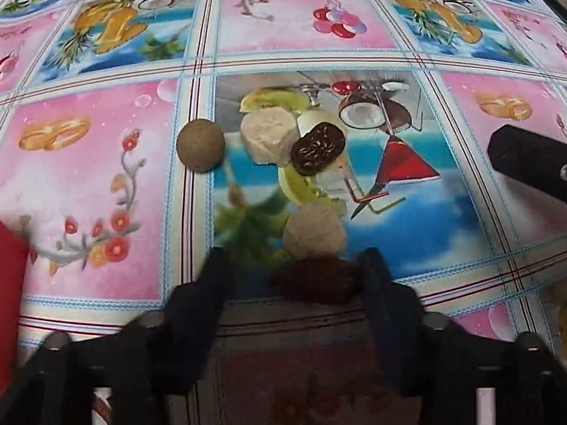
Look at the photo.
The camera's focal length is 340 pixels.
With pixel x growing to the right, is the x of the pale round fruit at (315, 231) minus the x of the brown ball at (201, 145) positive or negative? Positive
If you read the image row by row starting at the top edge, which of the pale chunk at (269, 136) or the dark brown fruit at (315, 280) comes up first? The pale chunk
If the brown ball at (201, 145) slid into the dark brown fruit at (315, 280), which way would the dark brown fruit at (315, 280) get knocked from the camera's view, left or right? Right
